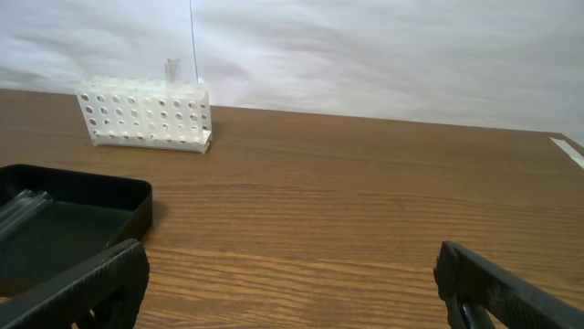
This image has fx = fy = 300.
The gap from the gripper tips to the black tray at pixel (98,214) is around 13 inches.
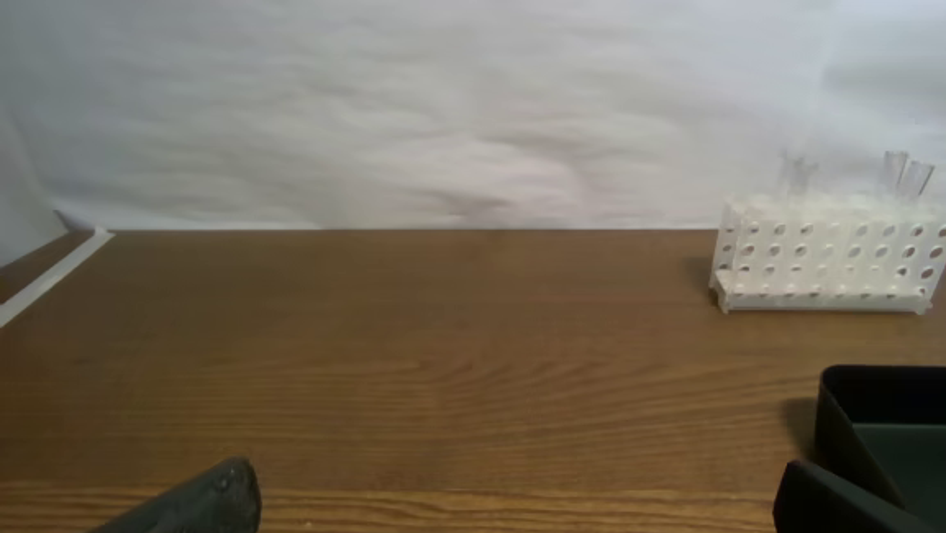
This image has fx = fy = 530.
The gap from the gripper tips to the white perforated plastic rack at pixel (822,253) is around 17 inches.
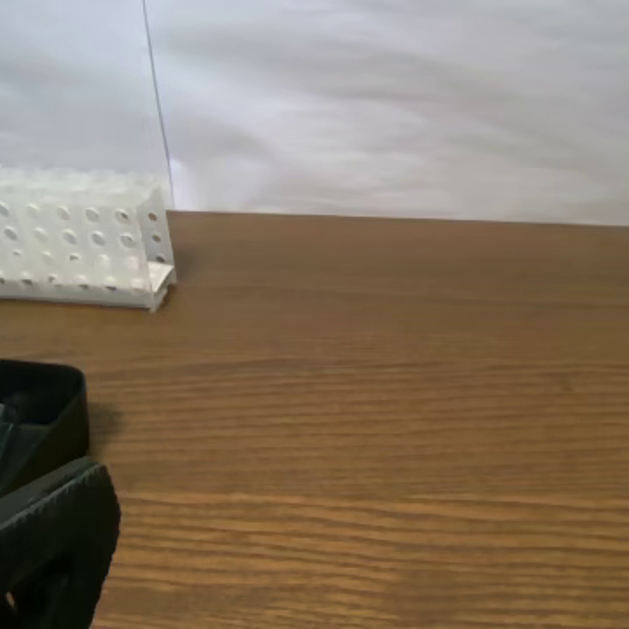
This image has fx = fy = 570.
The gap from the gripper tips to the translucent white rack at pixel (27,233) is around 17 inches.
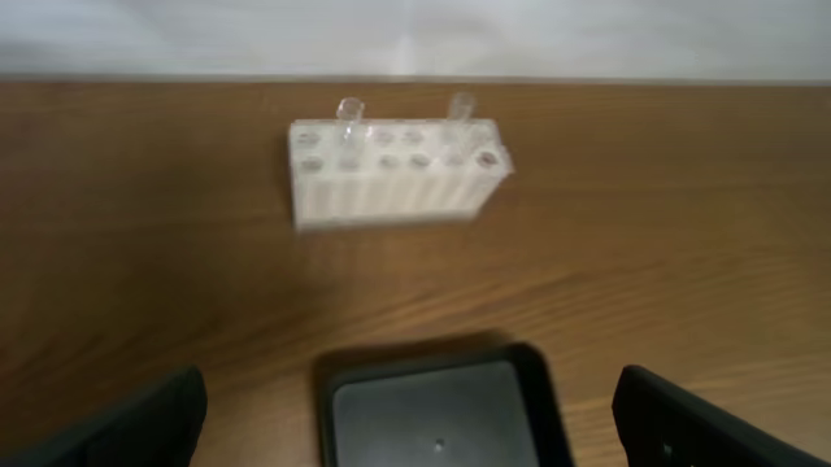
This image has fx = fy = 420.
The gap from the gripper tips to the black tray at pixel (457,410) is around 11 inches.
